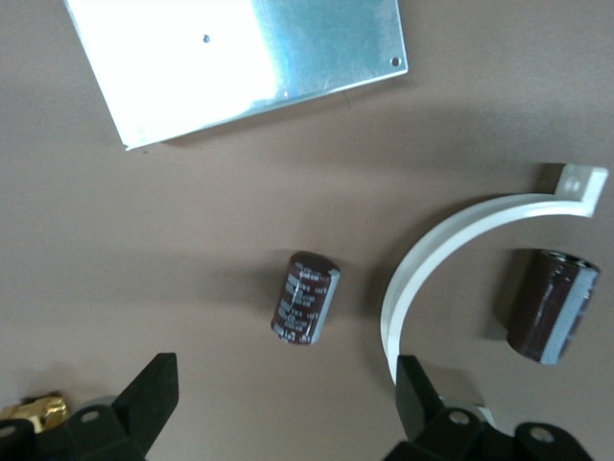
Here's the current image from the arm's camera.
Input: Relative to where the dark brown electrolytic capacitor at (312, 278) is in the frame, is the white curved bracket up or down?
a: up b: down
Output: a
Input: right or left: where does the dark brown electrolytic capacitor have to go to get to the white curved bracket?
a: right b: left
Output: a
